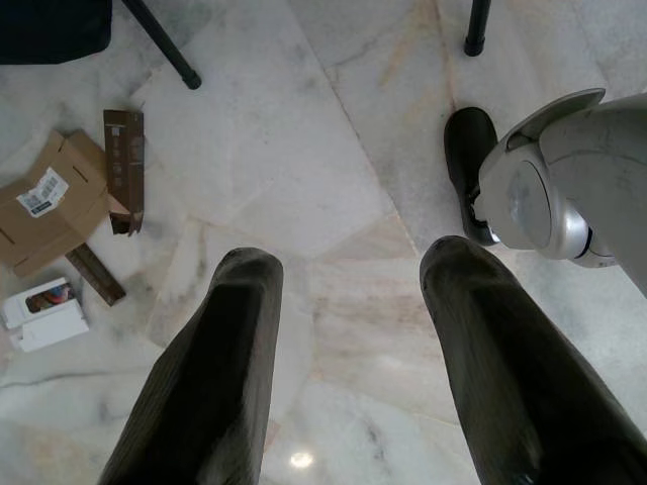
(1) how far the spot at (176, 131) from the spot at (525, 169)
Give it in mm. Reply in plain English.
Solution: Measured point to point, the spot at (176, 131) and the spot at (525, 169) are 565 millimeters apart.
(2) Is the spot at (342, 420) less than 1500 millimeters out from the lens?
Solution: Yes
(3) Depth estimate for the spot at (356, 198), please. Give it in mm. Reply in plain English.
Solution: Along the camera's viewing axis, the spot at (356, 198) is 644 millimeters out.
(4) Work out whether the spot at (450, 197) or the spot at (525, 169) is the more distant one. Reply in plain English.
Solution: Measured from the camera, the farther of the spot at (450, 197) and the spot at (525, 169) is the spot at (450, 197).
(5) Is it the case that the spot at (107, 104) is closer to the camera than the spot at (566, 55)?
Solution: No
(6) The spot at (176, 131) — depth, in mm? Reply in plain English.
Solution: The depth of the spot at (176, 131) is 674 millimeters.
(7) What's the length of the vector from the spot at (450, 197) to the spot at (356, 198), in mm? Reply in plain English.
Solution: Measured point to point, the spot at (450, 197) and the spot at (356, 198) are 141 millimeters apart.
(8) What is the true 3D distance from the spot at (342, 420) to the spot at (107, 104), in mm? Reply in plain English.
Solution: The spot at (107, 104) lies at a distance from the spot at (342, 420) of about 685 millimeters.
